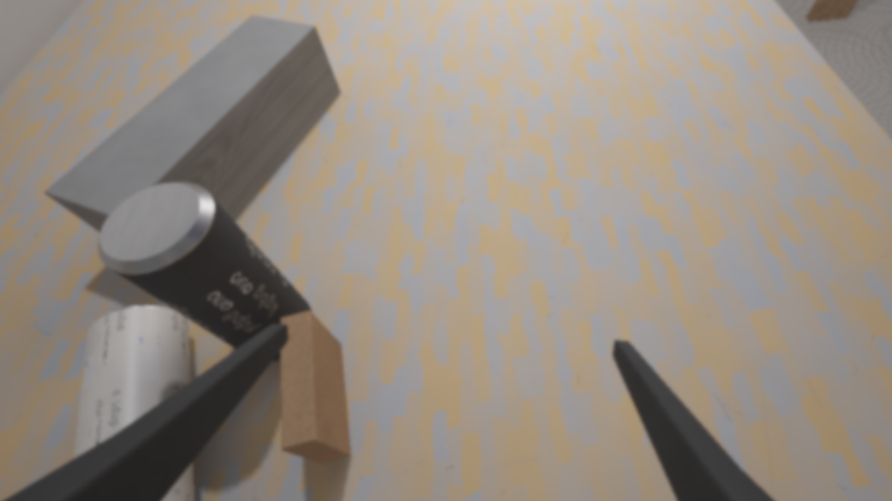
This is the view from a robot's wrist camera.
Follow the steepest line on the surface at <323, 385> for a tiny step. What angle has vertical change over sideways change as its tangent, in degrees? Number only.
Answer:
90
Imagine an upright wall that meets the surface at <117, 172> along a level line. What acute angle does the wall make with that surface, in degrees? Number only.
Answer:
90
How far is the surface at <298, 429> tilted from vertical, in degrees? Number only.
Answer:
90
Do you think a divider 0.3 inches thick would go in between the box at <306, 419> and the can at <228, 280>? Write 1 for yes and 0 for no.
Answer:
1
